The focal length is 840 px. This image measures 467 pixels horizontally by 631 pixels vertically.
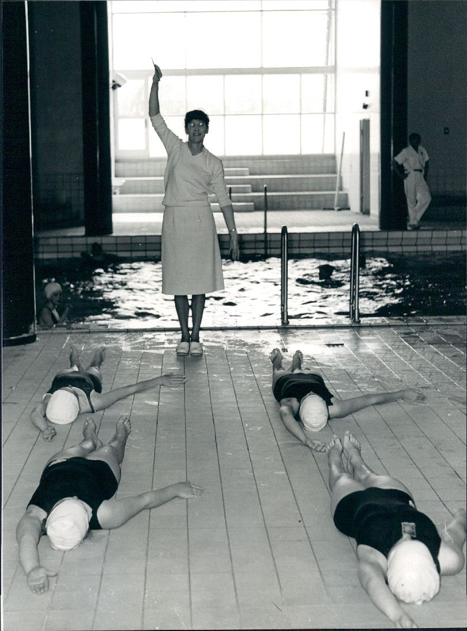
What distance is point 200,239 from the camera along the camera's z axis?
5.33 meters

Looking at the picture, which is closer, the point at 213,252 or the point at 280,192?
the point at 213,252

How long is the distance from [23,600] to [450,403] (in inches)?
105

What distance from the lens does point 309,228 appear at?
41.5 feet

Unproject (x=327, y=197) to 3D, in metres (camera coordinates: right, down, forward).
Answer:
(1.85, -2.31, 16.47)

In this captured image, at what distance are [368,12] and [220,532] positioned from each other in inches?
525

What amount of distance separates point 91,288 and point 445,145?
23.2ft

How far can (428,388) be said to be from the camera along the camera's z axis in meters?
4.74

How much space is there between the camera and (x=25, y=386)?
486cm

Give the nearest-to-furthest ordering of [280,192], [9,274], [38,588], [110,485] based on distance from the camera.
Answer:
[38,588]
[110,485]
[9,274]
[280,192]

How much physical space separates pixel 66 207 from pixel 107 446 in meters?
10.3

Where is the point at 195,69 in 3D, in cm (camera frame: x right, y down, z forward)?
(-84, -538, 1838)

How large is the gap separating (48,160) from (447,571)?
11.4 m

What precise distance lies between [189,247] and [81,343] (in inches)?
46.7

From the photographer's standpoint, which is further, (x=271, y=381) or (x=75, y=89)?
(x=75, y=89)

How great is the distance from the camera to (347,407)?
420 cm

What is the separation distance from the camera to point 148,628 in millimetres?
2334

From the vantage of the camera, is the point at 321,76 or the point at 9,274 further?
the point at 321,76

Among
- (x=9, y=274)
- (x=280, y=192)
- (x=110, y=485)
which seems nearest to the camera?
(x=110, y=485)

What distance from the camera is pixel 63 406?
4.07 metres

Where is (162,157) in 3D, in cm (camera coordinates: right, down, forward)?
(-150, -336, 1788)

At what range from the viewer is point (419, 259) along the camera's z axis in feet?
36.5

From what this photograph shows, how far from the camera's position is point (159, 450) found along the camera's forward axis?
3.79 metres
